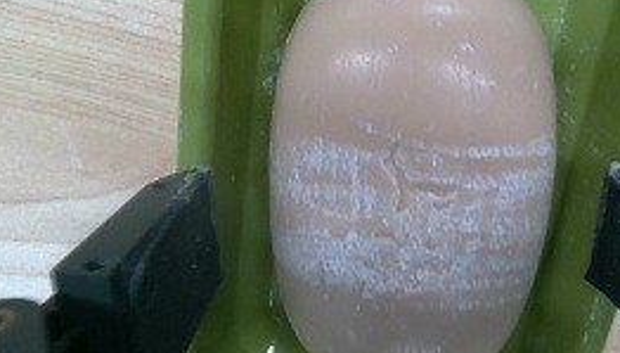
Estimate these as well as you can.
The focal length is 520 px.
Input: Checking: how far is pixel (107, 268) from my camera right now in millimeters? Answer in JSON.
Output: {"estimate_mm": 66}
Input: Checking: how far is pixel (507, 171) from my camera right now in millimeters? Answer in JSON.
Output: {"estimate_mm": 71}
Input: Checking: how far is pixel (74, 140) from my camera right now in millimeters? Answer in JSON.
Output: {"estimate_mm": 141}
